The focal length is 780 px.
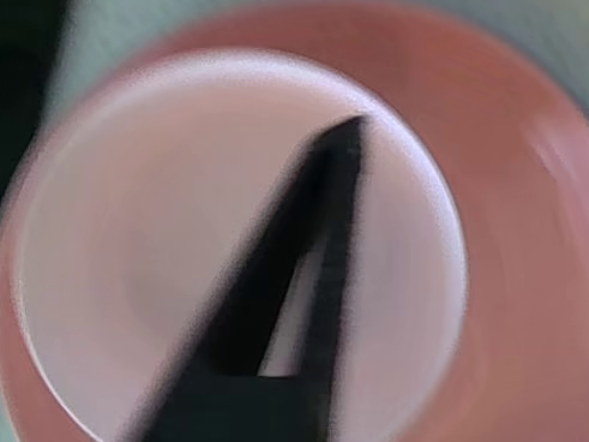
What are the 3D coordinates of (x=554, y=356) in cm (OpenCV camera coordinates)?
(9.4, 4.9, 27.2)

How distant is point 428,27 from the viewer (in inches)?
9.77

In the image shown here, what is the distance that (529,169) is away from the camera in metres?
0.27

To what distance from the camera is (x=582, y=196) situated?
262 millimetres

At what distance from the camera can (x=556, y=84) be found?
0.25 metres

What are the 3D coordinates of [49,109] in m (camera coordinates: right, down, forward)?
(-0.082, -0.038, 0.282)

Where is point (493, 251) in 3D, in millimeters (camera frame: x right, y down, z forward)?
(72, 11, 274)

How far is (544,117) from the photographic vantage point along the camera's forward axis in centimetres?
25.7

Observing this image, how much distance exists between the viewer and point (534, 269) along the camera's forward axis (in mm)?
272

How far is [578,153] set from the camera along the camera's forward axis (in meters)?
0.26

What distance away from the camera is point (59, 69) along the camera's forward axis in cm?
27.9

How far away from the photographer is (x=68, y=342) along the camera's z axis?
0.24 m
